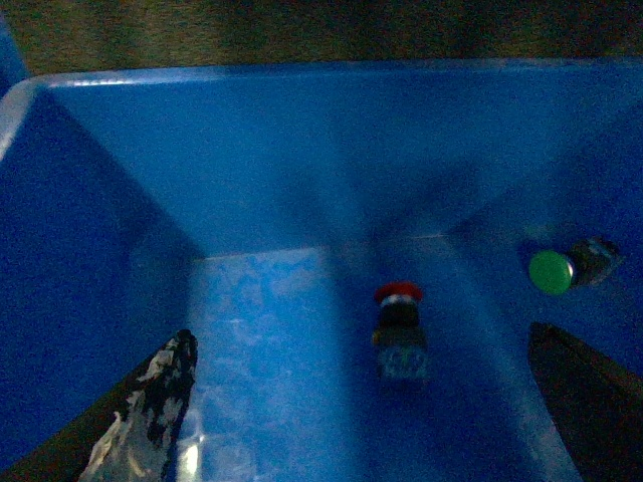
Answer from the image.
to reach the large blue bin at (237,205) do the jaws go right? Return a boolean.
False
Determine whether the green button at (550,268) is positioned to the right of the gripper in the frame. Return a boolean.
True
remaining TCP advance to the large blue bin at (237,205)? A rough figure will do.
9 inches.
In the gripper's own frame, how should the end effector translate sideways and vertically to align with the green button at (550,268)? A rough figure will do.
7 inches right, 4 inches down.
